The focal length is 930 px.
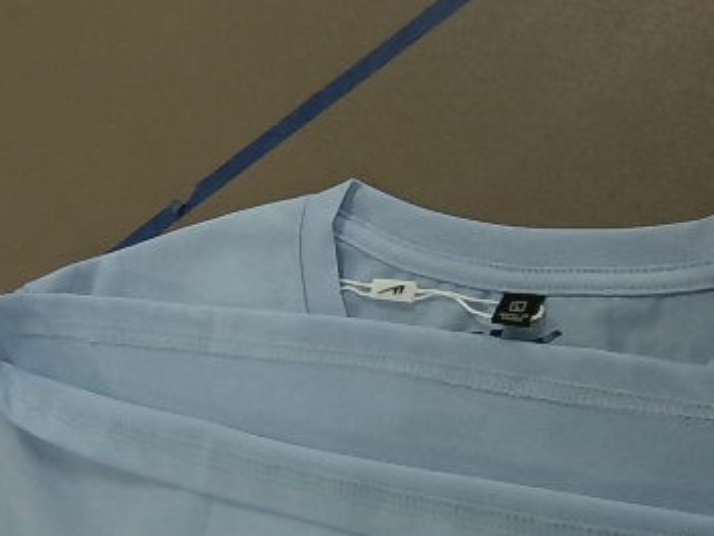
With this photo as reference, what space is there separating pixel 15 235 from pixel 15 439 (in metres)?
0.105

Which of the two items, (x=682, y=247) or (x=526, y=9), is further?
(x=526, y=9)

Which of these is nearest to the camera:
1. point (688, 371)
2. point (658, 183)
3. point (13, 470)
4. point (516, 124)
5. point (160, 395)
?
point (688, 371)

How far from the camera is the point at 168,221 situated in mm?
421

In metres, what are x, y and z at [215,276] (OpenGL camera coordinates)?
(-0.060, -0.004, -0.397)

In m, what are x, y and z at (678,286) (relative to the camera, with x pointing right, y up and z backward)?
(0.105, -0.006, -0.303)

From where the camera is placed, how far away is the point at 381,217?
1.202 feet

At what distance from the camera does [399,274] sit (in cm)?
35.4

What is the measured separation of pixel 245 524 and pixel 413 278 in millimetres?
113

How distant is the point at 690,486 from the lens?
28.0 cm

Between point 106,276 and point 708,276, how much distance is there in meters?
0.261

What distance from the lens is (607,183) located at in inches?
12.85

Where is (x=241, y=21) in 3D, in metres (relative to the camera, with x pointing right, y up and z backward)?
(-0.053, 0.113, -0.439)

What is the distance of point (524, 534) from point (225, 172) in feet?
0.674

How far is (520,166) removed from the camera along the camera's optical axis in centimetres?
34.5

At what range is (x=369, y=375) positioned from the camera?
1.135 ft

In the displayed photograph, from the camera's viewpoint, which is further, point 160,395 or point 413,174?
point 160,395

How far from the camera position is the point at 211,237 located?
1.329ft

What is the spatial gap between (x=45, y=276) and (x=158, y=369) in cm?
8.9

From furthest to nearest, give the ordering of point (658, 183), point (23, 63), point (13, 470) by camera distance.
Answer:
point (23, 63), point (13, 470), point (658, 183)

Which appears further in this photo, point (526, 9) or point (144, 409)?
point (144, 409)

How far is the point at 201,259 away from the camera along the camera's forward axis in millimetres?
404

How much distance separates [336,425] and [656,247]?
130mm
